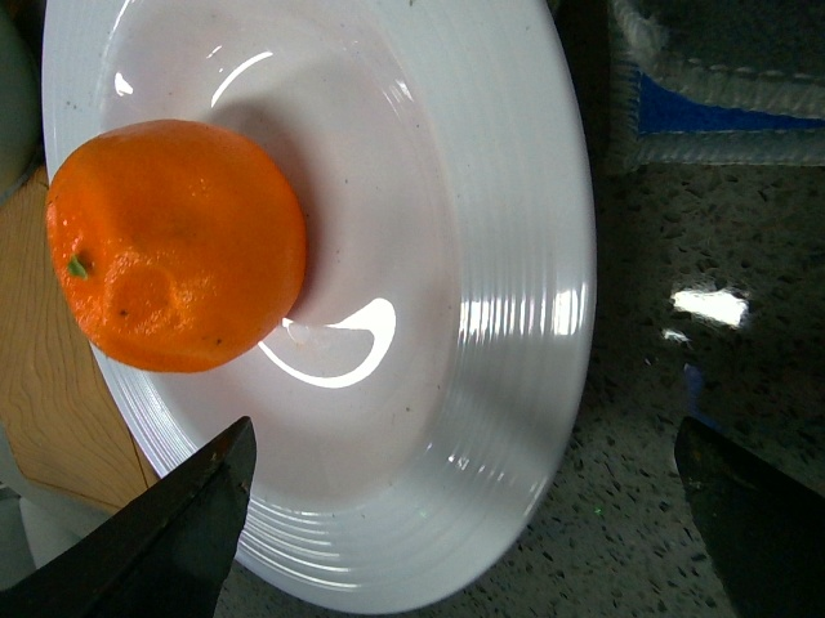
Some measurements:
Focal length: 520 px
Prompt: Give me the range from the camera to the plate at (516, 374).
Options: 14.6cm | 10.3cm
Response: 10.3cm

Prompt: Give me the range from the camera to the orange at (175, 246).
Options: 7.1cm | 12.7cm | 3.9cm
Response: 12.7cm

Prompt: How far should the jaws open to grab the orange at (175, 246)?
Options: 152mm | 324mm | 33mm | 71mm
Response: 71mm

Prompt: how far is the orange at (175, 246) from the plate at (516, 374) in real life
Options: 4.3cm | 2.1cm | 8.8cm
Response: 8.8cm

